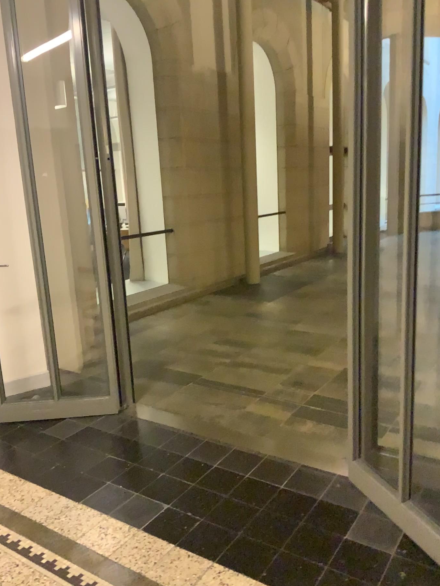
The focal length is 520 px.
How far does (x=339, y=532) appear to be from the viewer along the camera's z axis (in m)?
2.22

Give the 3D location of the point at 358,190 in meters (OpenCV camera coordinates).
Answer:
(0.65, -0.48, 2.41)

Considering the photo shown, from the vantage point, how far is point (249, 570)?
2.04 m

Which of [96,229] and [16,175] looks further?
[16,175]

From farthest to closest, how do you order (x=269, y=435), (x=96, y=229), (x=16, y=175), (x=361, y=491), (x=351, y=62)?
(x=16, y=175) → (x=96, y=229) → (x=269, y=435) → (x=361, y=491) → (x=351, y=62)

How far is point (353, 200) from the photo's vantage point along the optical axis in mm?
2457

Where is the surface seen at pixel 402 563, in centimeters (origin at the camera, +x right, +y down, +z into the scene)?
(71, 106, 204)

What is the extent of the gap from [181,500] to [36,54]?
10.5 feet

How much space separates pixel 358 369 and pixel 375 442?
0.38 metres

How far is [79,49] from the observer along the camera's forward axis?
300cm

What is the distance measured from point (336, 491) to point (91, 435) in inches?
60.4

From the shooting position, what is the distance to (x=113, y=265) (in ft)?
11.2

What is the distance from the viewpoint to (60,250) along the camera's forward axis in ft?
14.3

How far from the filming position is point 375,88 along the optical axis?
7.36 ft

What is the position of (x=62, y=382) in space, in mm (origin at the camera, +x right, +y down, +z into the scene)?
(-1186, 672, 3898)

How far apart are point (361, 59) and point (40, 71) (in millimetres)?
2585

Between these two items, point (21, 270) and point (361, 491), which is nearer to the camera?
point (361, 491)

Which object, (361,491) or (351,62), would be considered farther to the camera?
(361,491)

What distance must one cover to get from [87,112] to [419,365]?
2.32 meters

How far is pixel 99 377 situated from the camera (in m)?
4.03

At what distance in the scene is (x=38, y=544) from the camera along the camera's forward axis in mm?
2257

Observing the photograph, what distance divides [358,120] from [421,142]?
0.45m

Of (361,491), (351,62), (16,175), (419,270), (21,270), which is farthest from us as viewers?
(21,270)
